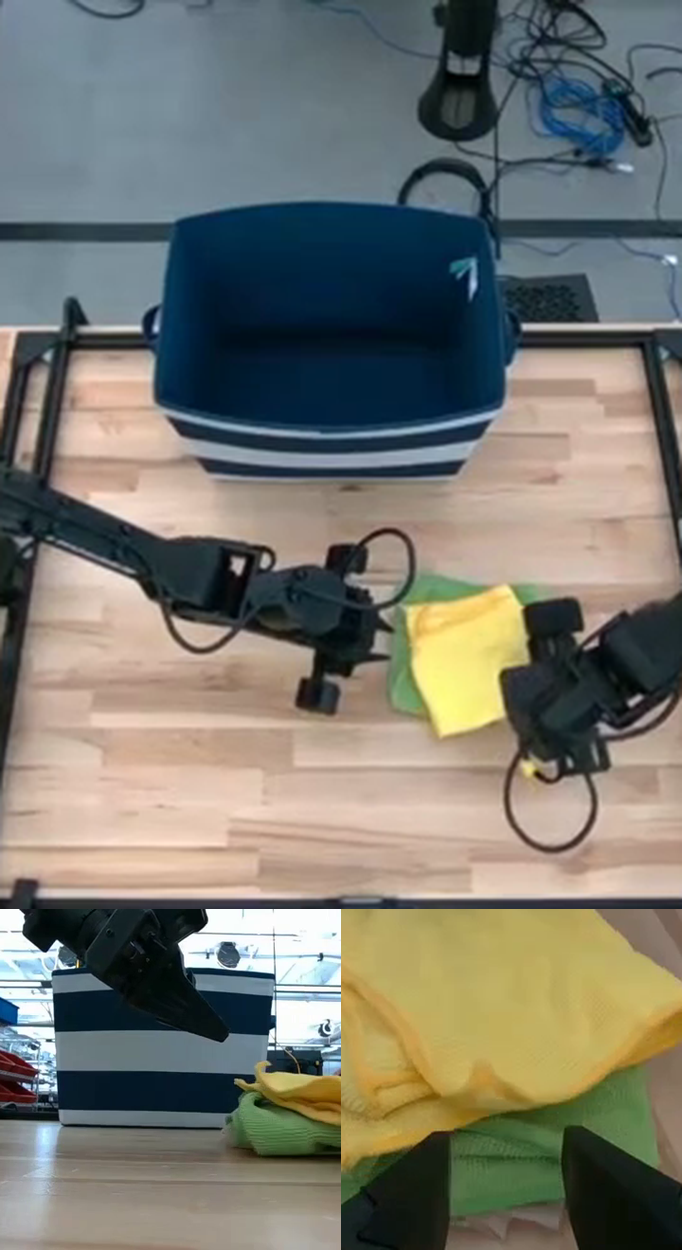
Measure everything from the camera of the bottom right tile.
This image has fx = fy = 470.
The actual distance between the loose rumpled hems at (342, 1051) and pixel (392, 950) is close to 0.049m.
The actual distance between pixel (392, 1223) and pixel (596, 954) is close to 0.163m.
The actual distance between pixel (388, 1022) and pixel (488, 1146) is close to 0.060m.
The actual distance between pixel (681, 928) and pixel (388, 1082) is close to 0.196m.
The camera is separated from the loose rumpled hems at (342, 1051) by 0.176m.
